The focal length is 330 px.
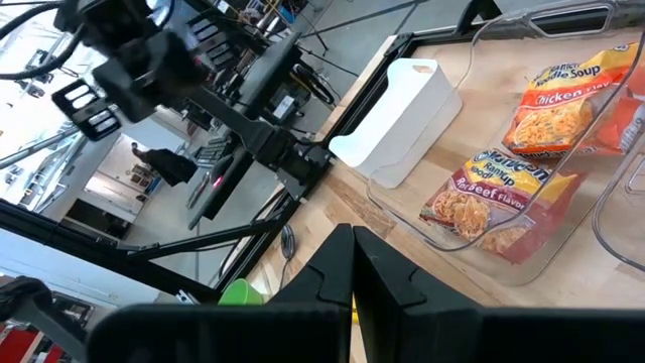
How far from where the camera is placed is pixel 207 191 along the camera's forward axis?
4.010 feet

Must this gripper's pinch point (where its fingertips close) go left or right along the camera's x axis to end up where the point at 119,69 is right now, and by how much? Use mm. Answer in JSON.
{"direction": "left", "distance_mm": 204}

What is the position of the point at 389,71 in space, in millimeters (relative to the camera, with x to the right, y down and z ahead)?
(117, -198, 572)

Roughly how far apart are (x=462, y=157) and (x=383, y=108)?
0.200 meters

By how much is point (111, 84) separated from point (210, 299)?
56.1 cm

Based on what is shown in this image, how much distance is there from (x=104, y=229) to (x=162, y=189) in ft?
2.974

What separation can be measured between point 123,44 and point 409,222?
39.8 cm

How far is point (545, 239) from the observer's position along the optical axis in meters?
0.288

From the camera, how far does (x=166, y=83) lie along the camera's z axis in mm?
310

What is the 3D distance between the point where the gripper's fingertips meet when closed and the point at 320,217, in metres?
0.532

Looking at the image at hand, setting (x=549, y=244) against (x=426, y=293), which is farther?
(x=549, y=244)

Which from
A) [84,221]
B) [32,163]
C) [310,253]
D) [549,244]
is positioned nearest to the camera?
[549,244]

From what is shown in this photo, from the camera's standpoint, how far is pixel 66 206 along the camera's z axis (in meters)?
4.087

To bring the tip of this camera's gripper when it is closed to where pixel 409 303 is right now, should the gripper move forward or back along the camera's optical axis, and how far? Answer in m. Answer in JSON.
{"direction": "back", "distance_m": 0.051}

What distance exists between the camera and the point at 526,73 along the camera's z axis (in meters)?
0.435

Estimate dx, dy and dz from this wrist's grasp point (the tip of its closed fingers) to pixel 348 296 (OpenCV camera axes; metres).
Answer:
(-0.006, 0.003, -0.048)

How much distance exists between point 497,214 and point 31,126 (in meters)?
4.963

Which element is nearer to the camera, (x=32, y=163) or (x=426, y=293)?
(x=426, y=293)

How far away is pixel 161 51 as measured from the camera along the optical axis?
1.027ft

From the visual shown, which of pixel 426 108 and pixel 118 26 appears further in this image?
pixel 426 108

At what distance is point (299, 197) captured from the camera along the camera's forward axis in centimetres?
71.5

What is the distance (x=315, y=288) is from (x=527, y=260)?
0.320 metres

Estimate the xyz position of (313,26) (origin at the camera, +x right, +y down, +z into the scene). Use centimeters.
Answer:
(-13.7, -241.4, 500.5)

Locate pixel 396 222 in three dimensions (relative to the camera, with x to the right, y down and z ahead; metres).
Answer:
(0.107, 0.056, 0.473)

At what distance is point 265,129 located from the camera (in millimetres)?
669

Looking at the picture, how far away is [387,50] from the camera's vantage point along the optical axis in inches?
30.43

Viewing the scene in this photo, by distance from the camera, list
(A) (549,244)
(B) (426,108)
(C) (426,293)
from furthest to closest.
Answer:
(B) (426,108) → (A) (549,244) → (C) (426,293)
